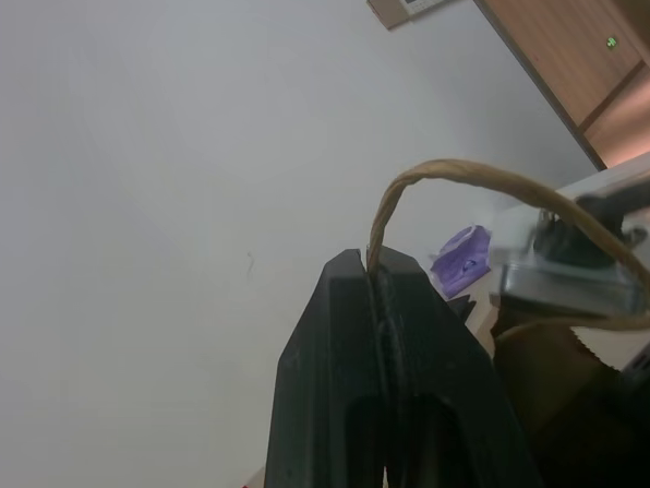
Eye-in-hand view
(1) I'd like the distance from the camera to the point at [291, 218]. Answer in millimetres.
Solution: about 789 mm
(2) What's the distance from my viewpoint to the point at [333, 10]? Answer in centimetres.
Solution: about 94 cm
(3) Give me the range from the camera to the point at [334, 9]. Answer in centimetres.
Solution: about 94 cm
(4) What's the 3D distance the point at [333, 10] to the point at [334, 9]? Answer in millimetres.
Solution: about 4 mm
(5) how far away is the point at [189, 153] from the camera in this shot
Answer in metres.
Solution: about 0.76 m
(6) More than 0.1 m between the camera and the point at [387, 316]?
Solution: no
